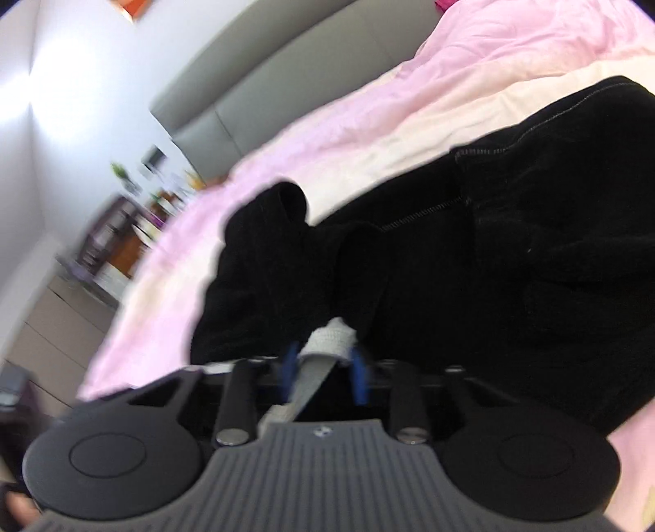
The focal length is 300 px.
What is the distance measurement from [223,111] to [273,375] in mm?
1183

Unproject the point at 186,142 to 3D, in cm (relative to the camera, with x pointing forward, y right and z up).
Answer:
(114.2, -62.1, 58.4)

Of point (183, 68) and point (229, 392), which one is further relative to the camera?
point (183, 68)

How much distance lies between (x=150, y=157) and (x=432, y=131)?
1617 mm

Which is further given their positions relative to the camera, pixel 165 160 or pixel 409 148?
pixel 165 160

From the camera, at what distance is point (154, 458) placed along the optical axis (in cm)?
4.5

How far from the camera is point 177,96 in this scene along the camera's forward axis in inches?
40.14

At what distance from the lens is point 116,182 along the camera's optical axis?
5.099ft

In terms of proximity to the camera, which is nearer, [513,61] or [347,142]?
[513,61]

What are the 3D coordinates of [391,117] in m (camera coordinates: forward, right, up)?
(0.422, 0.099, 0.246)

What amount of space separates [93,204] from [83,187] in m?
0.16

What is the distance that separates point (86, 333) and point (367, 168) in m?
2.99

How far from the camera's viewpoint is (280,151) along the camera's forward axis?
2.190ft

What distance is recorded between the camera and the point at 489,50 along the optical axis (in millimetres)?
338

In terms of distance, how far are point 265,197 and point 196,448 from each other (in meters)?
0.14

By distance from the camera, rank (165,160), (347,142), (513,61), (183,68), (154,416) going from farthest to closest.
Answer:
(165,160)
(183,68)
(347,142)
(513,61)
(154,416)

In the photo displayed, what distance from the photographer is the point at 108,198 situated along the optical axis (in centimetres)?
166.2

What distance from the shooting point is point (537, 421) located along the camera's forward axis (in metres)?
0.05

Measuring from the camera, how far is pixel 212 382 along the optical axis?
81mm

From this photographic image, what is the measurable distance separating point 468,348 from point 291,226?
0.12m

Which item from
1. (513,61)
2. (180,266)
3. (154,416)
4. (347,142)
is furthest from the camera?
(180,266)

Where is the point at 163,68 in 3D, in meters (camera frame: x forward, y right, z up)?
(1.019, -0.766, 0.965)

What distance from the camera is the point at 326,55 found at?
76.6cm
